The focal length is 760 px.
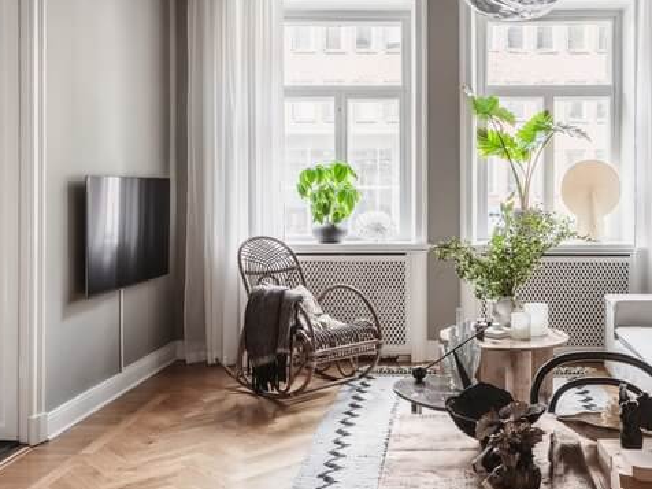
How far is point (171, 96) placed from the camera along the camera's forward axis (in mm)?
5726

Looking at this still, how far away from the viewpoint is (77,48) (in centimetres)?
435

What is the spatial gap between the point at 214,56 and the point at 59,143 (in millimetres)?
1657

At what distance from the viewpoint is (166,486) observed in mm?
3472

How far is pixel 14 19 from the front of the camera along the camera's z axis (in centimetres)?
393

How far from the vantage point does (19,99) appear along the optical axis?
3.94 meters

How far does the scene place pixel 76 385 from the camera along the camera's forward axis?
14.6 ft

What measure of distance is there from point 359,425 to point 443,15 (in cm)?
299

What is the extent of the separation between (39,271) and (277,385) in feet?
4.74

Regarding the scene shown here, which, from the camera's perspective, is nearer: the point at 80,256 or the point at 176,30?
the point at 80,256

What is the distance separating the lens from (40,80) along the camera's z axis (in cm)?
397

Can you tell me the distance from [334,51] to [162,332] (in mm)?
2427

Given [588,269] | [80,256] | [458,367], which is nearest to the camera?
[458,367]

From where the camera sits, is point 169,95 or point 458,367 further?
point 169,95

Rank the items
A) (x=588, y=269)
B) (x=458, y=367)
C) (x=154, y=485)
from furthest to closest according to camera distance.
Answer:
(x=588, y=269), (x=154, y=485), (x=458, y=367)

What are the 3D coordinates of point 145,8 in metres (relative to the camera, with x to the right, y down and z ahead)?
(-1.19, -1.60, 5.28)

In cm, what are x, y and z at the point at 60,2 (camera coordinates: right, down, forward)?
(-136, -128, 417)

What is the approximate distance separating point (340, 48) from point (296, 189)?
3.74ft

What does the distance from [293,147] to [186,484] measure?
3.03m

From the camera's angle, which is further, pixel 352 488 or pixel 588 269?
pixel 588 269

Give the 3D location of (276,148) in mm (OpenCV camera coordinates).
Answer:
(-338, -693, 5523)

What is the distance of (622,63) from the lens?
541cm

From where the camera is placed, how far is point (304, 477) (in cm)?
345
